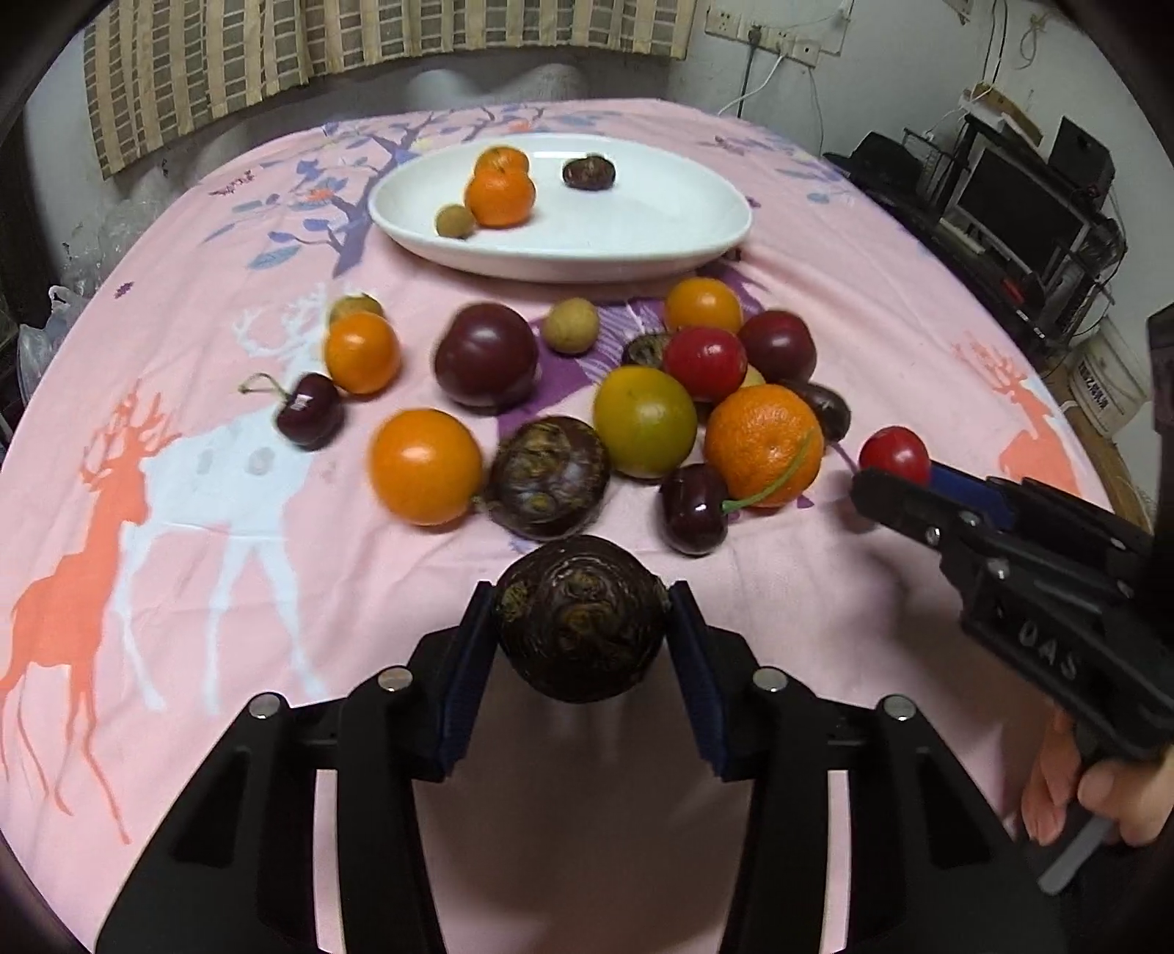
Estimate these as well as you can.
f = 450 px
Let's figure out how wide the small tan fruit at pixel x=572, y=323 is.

From the image, the width of the small tan fruit at pixel x=572, y=323 is estimated at 2.4 cm.

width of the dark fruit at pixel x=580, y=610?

The dark fruit at pixel x=580, y=610 measures 4.3 cm across.

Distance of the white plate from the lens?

The depth at the white plate is 28.6 cm.

